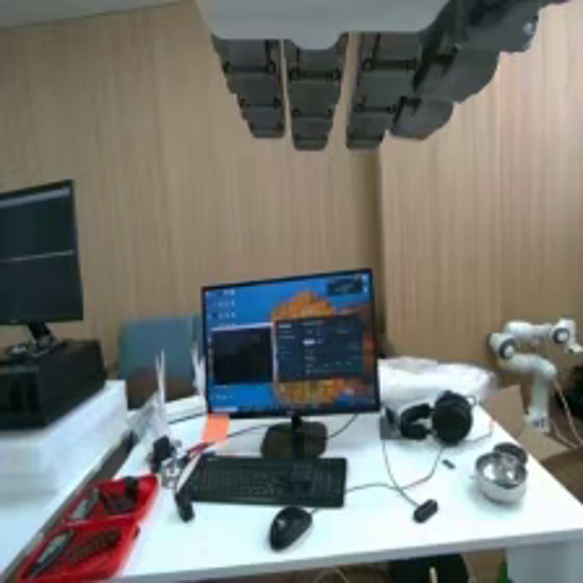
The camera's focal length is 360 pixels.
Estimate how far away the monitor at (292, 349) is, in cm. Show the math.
True size ~ 53.2 cm
Endpoints: (207, 354), (376, 345)
Apparent size = sqrt((376 - 207)**2 + (354 - 345)**2) = 169 px
Depth = focal length * true size / apparent size = 360 * 53.2 / 169 = 113.3 cm
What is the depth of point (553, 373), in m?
2.362
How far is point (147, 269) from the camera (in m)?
2.843
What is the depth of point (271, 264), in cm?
280.7
